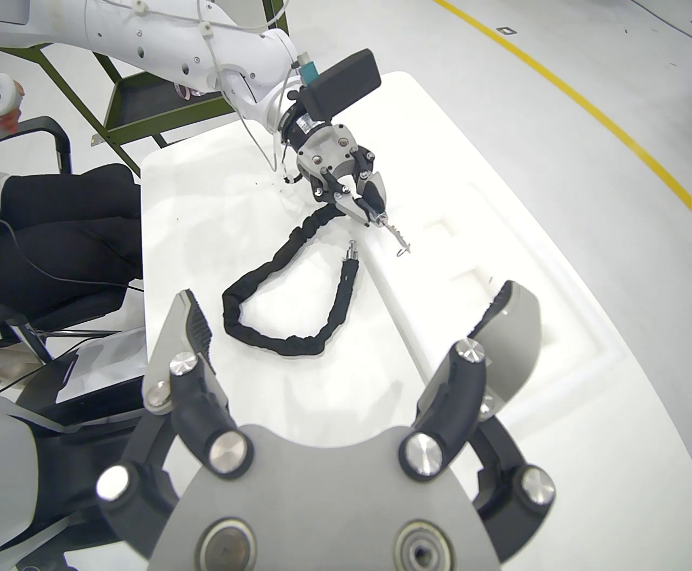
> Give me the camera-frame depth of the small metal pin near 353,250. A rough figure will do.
0.37 m.
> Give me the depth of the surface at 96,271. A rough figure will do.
0.50 m.
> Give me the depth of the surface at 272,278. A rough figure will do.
0.38 m.
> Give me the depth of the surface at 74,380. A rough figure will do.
0.58 m.
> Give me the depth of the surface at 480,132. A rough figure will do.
1.31 m.
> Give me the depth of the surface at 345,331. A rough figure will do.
0.34 m.
